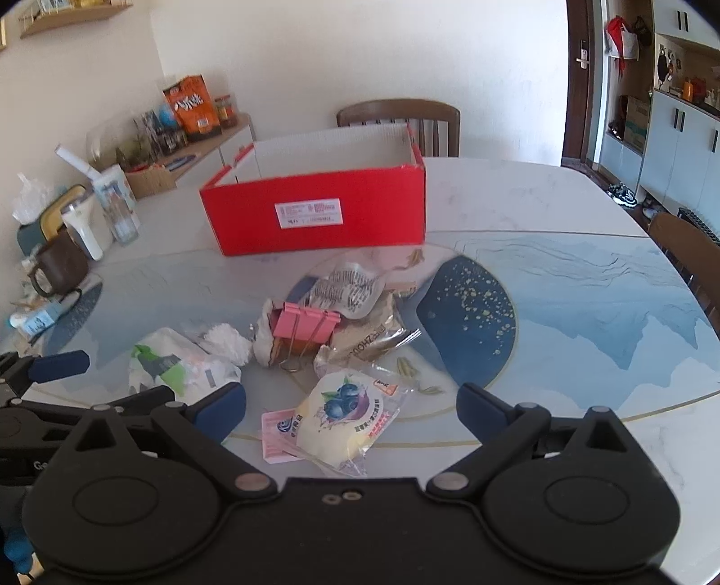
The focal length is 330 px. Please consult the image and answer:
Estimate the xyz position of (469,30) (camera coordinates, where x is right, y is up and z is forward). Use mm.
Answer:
(420, 1000, 845)

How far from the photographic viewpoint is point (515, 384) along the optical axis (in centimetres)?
26.0

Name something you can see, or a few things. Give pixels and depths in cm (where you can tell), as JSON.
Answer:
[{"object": "pink card", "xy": [277, 432], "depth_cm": 22.3}, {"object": "brown mug", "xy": [59, 268]}, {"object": "pink binder clip", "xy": [306, 326], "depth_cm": 27.9}, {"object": "clear tissue packet", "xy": [180, 369]}, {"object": "blueberry bread packet", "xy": [347, 414], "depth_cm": 21.7}, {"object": "open red cardboard box", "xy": [315, 212], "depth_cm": 39.3}]

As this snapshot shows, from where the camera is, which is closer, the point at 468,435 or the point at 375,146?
the point at 468,435

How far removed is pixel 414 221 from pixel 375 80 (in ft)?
3.212

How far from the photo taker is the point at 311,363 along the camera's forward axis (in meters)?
0.306

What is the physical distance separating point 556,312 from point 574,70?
307.7 centimetres

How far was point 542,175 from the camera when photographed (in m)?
0.549

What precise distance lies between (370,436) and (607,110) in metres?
3.254

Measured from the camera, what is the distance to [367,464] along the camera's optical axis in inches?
9.08

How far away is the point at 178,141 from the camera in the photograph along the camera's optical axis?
101.3 centimetres

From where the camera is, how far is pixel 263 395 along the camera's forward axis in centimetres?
28.6

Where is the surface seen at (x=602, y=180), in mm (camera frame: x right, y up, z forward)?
(2128, 1086, 2119)

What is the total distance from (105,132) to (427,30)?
1.143m

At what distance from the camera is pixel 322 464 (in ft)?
0.763

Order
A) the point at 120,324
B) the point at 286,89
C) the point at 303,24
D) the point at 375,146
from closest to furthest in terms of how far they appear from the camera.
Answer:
the point at 120,324
the point at 375,146
the point at 303,24
the point at 286,89

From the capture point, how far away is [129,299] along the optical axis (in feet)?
1.392

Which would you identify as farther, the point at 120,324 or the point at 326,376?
the point at 120,324
